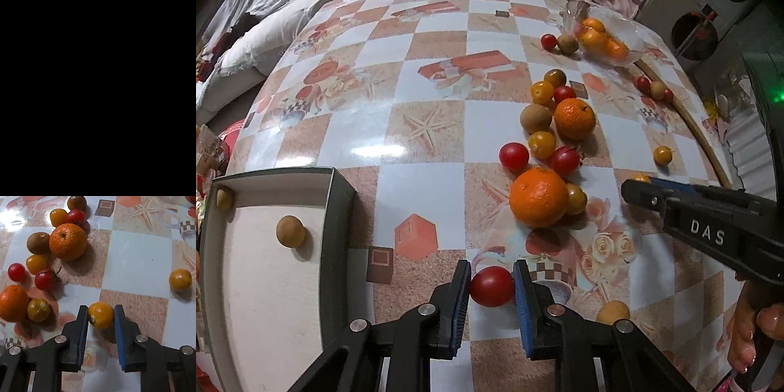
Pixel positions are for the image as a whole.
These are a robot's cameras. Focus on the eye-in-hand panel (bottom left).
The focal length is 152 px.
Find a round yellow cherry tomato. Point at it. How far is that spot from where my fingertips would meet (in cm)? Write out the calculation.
Where the fingertips would meet: at (101, 314), depth ~ 12.9 cm
Round yellow cherry tomato: at (100, 315), depth ~ 10.9 cm
Forward = object depth - fingertip depth = 10.9 - 12.9 = -2.0 cm
Right of the fingertips ~ -0.1 cm
Down from the fingertips ~ -0.5 cm
Straight-line distance = sqrt(forward**2 + right**2 + down**2) = sqrt((-2.0)**2 + (-0.1)**2 + (-0.5)**2) = 2.1 cm
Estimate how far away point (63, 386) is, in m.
0.122
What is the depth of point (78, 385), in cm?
12.0
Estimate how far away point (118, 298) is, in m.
0.139
